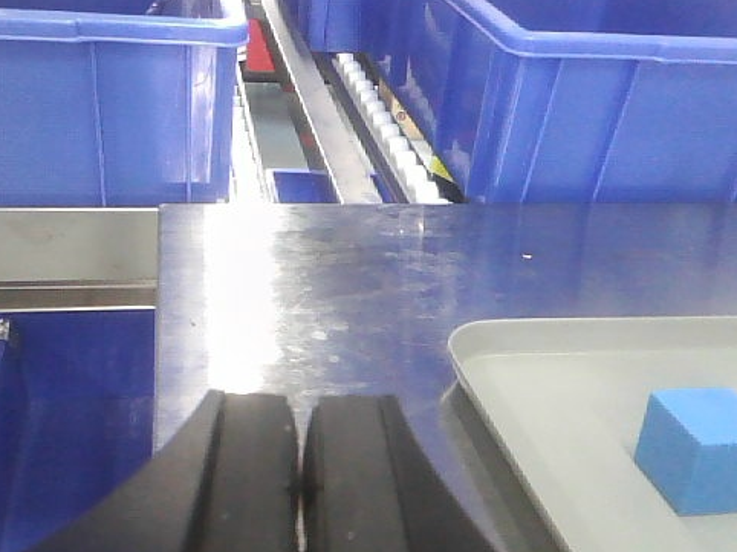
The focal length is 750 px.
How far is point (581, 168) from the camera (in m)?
0.633
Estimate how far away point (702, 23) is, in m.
0.812
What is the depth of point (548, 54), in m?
0.565
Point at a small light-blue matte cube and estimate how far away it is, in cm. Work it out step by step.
Position in the image: (708, 451)
Opposite edges: (709, 389), (709, 513)
Size in pixels = 513 − 389 = 124 px
Physical size ≈ 5.0 cm
Depth = focal length × physical size / size in pixels = 750 × 5.0 / 124 = 30.2 cm
